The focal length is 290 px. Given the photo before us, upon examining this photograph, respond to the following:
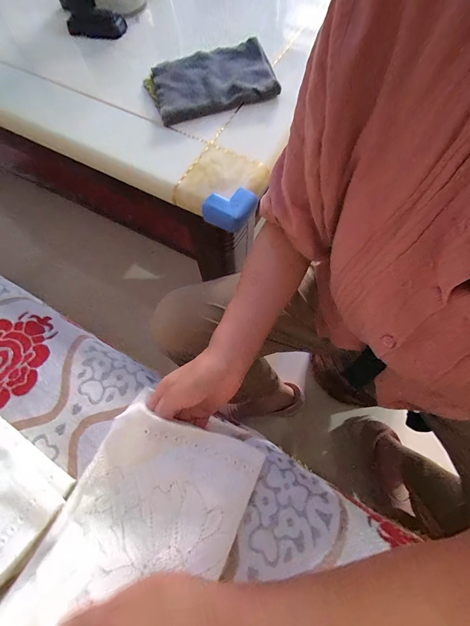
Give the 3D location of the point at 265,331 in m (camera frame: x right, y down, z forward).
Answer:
(0.038, 0.023, 0.371)

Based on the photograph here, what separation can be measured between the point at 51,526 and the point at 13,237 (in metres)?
1.308

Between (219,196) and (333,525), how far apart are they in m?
0.452

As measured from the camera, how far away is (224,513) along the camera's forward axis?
317 mm

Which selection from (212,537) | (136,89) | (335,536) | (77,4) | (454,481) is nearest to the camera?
(212,537)

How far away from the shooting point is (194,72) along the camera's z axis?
0.507 meters

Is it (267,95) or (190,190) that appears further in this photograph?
(267,95)

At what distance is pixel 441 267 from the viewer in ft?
0.676

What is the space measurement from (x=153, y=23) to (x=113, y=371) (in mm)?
782

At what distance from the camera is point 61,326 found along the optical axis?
473 mm

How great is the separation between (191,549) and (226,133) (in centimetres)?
56.4

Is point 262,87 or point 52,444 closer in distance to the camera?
point 52,444

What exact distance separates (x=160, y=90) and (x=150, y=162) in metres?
0.136

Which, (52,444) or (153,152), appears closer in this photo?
(52,444)

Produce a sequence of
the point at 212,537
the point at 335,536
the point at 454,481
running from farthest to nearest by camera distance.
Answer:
the point at 454,481, the point at 335,536, the point at 212,537

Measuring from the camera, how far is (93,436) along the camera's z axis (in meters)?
0.380

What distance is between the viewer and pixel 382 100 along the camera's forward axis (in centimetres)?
18.2

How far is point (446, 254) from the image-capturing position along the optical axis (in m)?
0.202

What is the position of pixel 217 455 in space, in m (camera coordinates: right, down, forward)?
(-0.021, 0.169, 0.345)

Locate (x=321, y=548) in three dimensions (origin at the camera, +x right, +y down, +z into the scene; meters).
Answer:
(0.099, 0.271, 0.336)

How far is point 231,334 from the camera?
1.152ft

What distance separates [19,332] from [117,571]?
0.350m

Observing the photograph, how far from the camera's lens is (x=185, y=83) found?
0.498 meters
